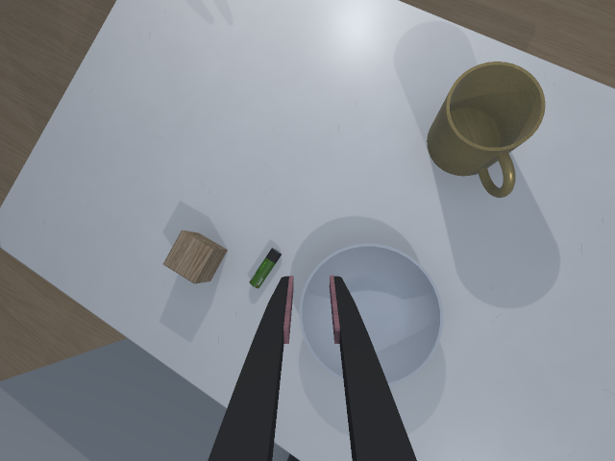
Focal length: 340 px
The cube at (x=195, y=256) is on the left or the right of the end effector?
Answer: Confirmed: left.
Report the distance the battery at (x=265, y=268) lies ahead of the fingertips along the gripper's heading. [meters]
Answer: Still 0.234 meters.
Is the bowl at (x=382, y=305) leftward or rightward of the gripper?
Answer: Right, I think.
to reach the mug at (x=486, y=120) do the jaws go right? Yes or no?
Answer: yes
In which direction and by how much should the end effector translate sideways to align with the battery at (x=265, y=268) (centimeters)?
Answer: Best guess: 5.3 centimeters left.
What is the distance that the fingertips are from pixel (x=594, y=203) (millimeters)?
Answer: roughly 386 millimeters
